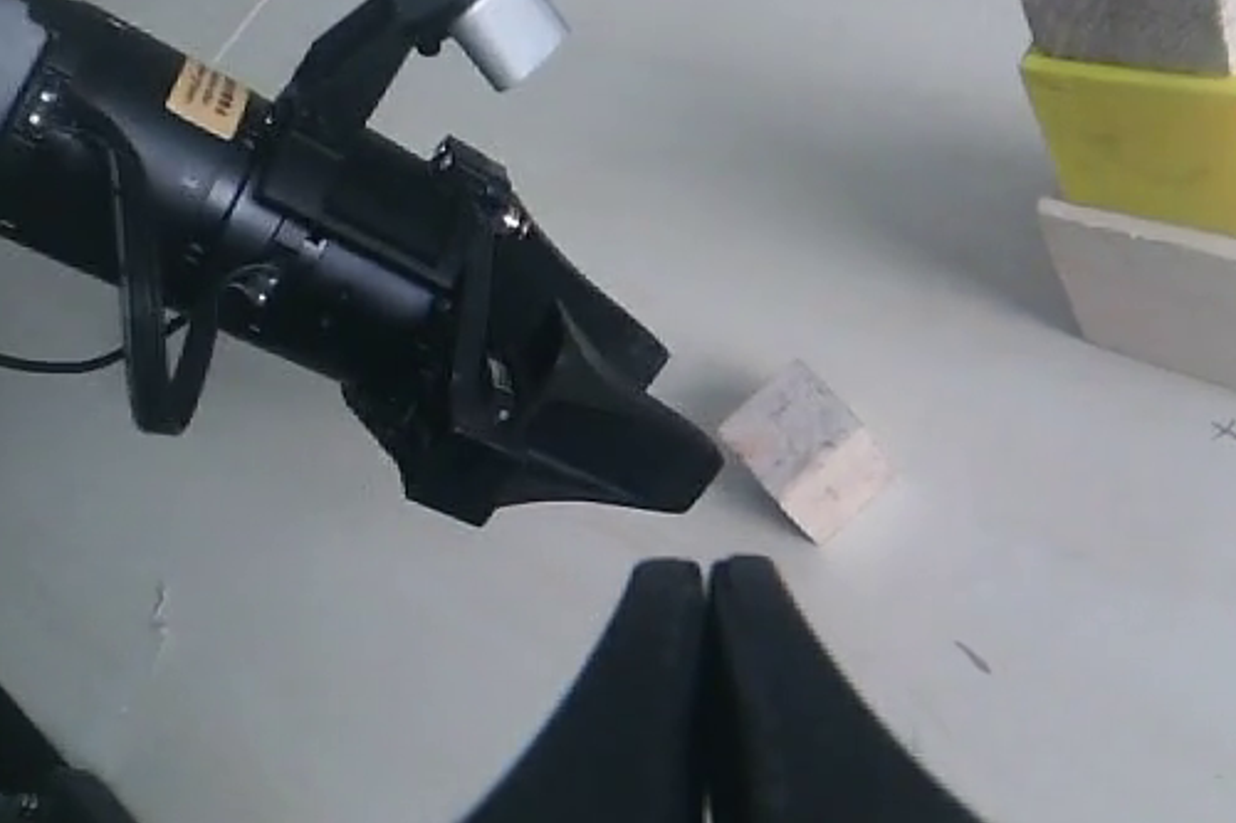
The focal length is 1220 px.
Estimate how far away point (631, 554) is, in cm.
46.5
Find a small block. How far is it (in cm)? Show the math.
Position in the image: (797, 433)
Endpoints: (759, 394), (860, 509)
Apparent size = √((860 − 759)² + (509 − 394)²) = 153 px
Real size ≈ 5.3 cm
Depth = focal length × real size ÷ apparent size = 1220 × 5.3 ÷ 153 = 42.3 cm
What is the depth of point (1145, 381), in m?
0.408
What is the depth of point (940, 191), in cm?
48.9
